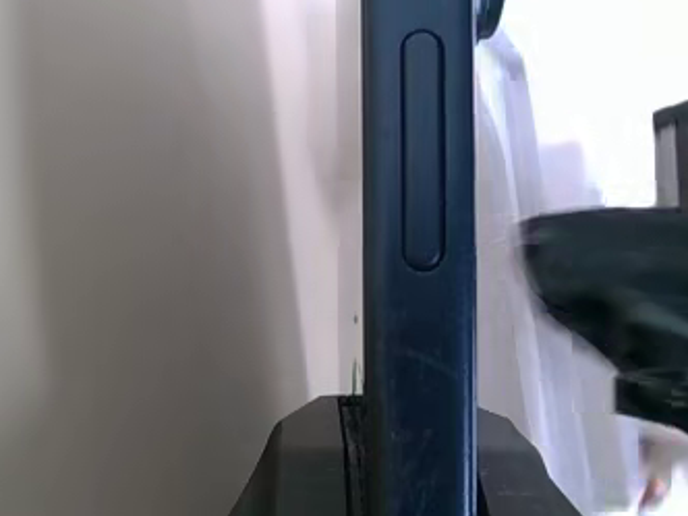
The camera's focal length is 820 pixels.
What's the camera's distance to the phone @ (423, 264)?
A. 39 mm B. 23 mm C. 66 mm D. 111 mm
C. 66 mm
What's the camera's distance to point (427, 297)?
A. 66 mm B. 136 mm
A. 66 mm
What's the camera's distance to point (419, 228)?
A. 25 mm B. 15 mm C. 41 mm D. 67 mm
D. 67 mm
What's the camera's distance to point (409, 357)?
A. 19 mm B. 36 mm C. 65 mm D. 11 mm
C. 65 mm
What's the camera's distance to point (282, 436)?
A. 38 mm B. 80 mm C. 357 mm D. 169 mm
B. 80 mm
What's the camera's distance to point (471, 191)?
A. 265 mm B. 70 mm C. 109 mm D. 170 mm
B. 70 mm
